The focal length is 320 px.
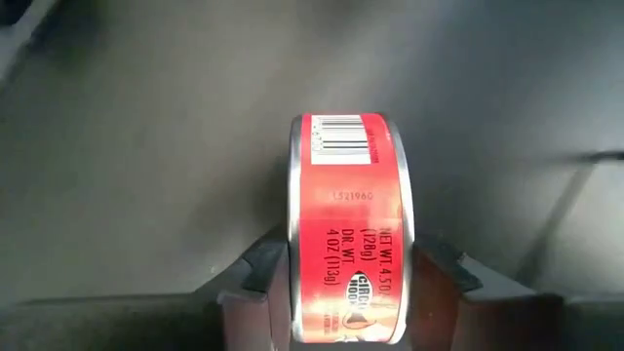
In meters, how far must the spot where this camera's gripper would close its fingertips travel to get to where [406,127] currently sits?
0.11

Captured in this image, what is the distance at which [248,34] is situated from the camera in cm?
18.3

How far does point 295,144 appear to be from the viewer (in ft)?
0.32

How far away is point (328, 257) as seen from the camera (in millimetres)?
83

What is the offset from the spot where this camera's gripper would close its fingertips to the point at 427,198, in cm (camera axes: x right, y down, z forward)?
(5.8, -0.4, 8.8)

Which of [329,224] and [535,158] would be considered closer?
[329,224]

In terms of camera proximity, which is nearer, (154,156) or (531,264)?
(154,156)

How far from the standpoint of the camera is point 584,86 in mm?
214

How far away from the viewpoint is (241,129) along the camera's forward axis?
0.18 m

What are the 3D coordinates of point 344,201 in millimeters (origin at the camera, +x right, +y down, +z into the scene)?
(7, 7, 84)

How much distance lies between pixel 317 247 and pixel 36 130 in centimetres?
17.7

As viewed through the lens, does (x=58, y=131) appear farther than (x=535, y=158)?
No

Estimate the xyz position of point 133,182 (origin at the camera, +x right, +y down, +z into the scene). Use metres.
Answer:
(-0.102, 0.004, 0.173)

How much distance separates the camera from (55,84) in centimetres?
16.8

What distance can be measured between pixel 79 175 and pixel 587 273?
1.061 ft

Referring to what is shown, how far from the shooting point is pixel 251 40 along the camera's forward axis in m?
0.18

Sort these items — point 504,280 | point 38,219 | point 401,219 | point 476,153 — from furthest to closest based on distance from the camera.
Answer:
1. point 476,153
2. point 38,219
3. point 401,219
4. point 504,280

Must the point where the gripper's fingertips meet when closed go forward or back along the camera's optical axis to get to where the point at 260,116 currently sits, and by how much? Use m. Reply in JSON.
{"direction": "forward", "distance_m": 0.074}

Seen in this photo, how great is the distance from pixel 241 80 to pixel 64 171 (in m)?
0.11

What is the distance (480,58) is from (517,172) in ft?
0.26

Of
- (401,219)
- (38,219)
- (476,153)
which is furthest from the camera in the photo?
(476,153)

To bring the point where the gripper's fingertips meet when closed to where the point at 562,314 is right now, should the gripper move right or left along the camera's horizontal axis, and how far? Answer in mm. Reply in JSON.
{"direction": "right", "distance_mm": 20}

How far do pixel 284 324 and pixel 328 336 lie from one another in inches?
0.81

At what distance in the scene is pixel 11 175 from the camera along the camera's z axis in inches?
6.48

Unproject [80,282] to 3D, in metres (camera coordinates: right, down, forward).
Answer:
(-0.129, 0.058, 0.169)

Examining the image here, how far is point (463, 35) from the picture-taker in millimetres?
201

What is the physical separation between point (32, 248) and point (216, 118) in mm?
119
